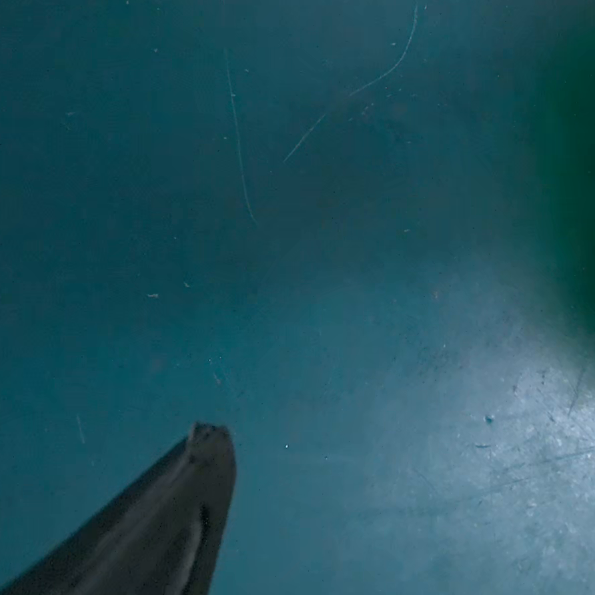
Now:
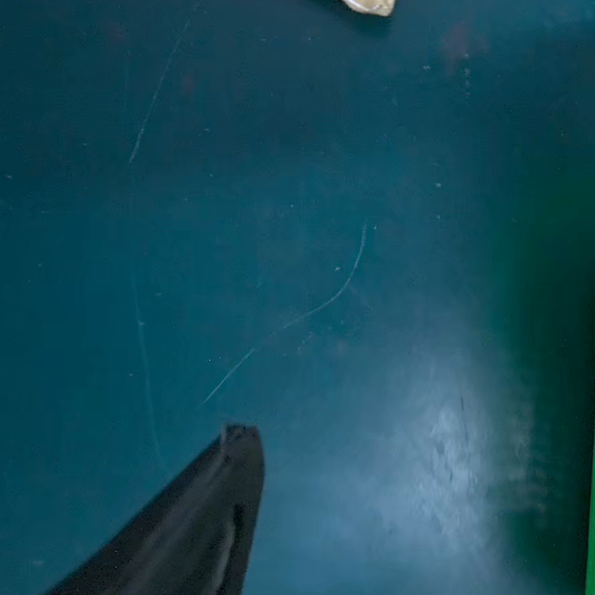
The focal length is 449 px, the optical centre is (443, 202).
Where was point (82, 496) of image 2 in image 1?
[186, 243]
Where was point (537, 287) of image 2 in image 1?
[580, 56]
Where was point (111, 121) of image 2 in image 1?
out of view
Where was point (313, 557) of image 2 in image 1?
[382, 305]
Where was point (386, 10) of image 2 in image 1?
out of view
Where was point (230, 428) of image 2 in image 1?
[306, 185]
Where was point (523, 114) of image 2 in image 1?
out of view
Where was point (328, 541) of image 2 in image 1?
[395, 292]
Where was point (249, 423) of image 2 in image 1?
[323, 181]
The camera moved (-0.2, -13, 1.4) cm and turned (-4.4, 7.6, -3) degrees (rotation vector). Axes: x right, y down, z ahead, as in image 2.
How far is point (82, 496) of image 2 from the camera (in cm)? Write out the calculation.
Match in image 1: (186, 243)
Lens distortion: small, but non-square pixels can throw off triangulation
Depth ≈ 20.2 cm
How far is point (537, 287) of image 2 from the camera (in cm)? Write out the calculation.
Match in image 1: (580, 56)
Lens distortion: small, but non-square pixels can throw off triangulation
Depth ≈ 22.9 cm
